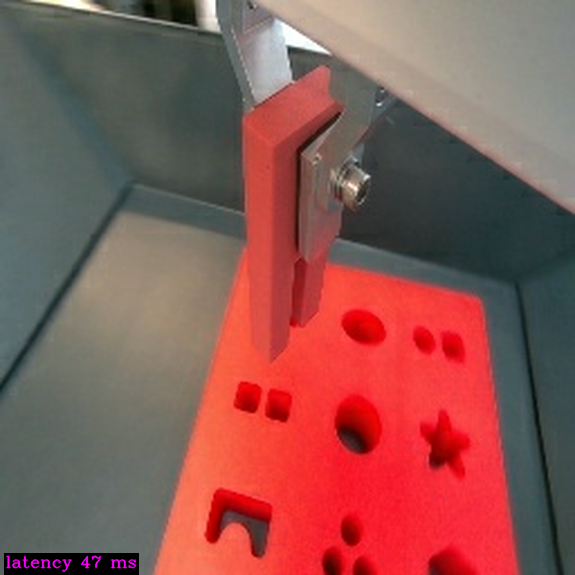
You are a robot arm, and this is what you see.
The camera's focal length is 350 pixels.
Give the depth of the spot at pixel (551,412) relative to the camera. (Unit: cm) From the viewpoint of this photo, the spot at pixel (551,412) is 31.5 cm away.
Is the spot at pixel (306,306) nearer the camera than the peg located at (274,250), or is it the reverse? For the spot at pixel (306,306) versus the peg located at (274,250), closer to the camera is the peg located at (274,250).
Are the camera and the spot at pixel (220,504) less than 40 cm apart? Yes.
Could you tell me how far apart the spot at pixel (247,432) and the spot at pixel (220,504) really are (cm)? The distance separating the spot at pixel (247,432) and the spot at pixel (220,504) is roughly 4.4 cm.
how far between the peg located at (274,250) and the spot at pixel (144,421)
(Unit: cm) The spot at pixel (144,421) lies at a distance from the peg located at (274,250) of about 24.1 cm.
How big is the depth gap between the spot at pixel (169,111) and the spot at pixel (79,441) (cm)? The depth of the spot at pixel (169,111) minus the depth of the spot at pixel (79,441) comes out to 9.0 cm.
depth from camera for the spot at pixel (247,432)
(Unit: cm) The depth of the spot at pixel (247,432) is 26.5 cm.
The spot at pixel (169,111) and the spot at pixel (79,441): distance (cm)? In the real scene, the spot at pixel (169,111) and the spot at pixel (79,441) are separated by 27.4 cm, point to point.
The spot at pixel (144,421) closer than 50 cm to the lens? Yes.
